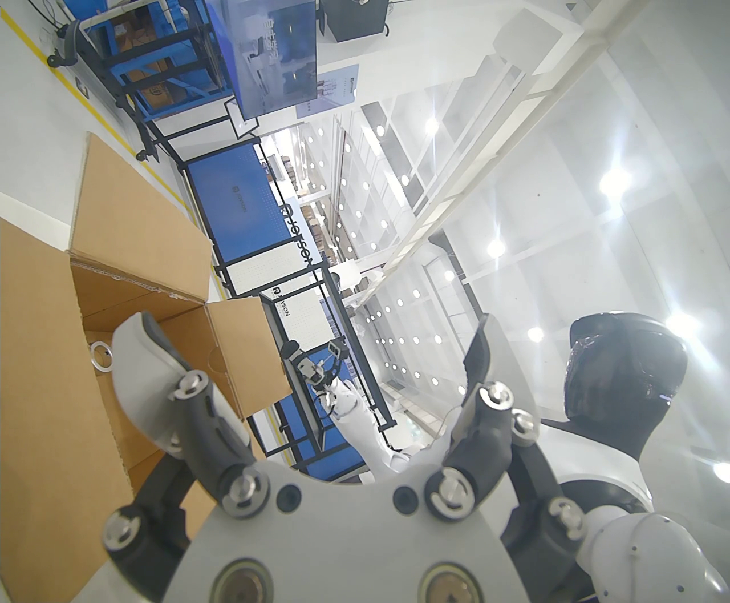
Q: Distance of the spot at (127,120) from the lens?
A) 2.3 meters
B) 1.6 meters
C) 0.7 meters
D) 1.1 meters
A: A)
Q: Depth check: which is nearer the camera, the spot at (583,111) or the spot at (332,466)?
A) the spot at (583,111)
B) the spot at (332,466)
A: B)
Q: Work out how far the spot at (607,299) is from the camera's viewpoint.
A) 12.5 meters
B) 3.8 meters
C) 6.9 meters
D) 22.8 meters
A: B)
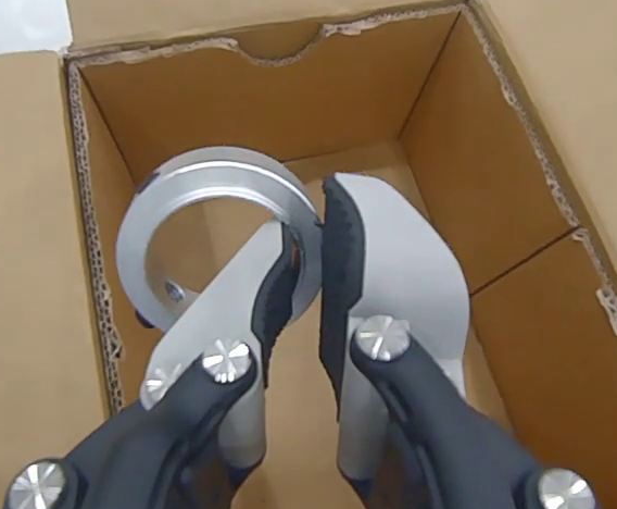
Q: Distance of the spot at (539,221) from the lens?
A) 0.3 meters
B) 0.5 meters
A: A)
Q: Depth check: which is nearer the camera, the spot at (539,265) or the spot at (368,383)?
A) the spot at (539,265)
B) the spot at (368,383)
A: B)
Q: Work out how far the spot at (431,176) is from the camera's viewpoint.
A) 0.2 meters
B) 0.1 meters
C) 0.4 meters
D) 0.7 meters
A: C)
